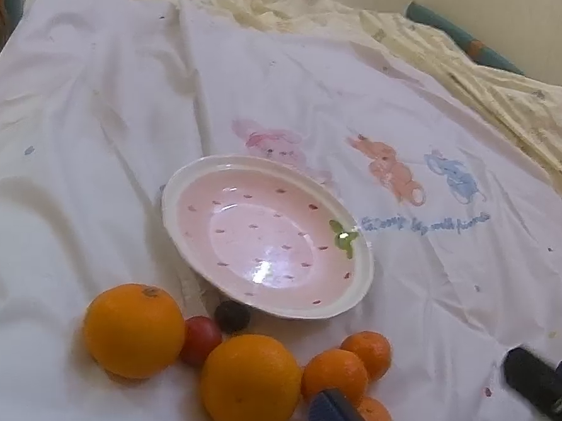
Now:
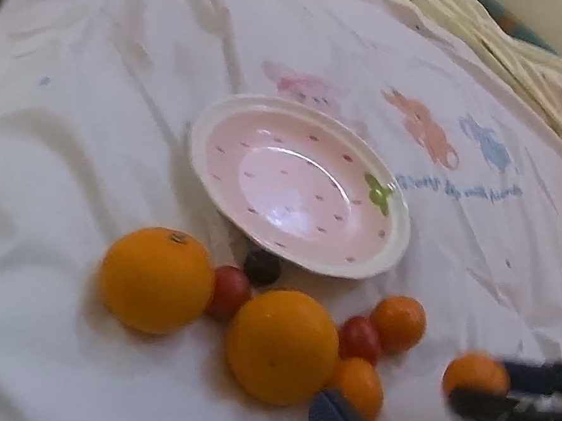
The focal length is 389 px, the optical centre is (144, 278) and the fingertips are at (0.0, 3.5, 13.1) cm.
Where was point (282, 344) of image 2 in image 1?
[248, 381]
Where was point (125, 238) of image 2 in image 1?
[104, 295]
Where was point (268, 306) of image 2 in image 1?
[234, 348]
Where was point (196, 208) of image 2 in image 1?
[170, 265]
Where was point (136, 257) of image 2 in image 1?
[114, 310]
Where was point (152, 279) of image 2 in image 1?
[128, 330]
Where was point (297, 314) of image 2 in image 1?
[260, 354]
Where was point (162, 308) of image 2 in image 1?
[139, 353]
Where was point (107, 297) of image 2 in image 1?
[91, 348]
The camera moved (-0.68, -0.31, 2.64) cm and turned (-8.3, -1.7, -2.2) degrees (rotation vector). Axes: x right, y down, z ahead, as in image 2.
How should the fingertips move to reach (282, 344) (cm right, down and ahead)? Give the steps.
Match in image 1: (248, 381)
Lens distortion: too large to triangulate
Depth: about 18.9 cm
Right of the camera: about 7.1 cm
Down from the camera: about 3.4 cm
Offset = (right, down, depth) - fingertips = (7.1, 3.4, 18.9) - (0.0, 3.5, 13.1) = (7.1, -0.1, 5.8) cm
Between the fingers? no
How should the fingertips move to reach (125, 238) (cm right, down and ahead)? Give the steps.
Match in image 1: (104, 295)
Lens distortion: small
Corrected for the turn = (104, 295) rotated by (8.3, 1.7, 2.2) degrees = (116, 237)
Parallax in x = 116 - 125 = -9 px, too small to triangulate
Depth: about 20.4 cm
Right of the camera = (x - centre x) * depth / focal length = (125 - 144) * 20.4 / 389 = -1.0 cm
Down from the camera = (y - centre y) * depth / focal length = (238 - 278) * 20.4 / 389 = -2.1 cm
Offset = (right, down, depth) - fingertips = (-1.0, -2.1, 20.4) - (0.0, 3.5, 13.1) = (-1.0, -5.6, 7.3) cm
Between the fingers? no
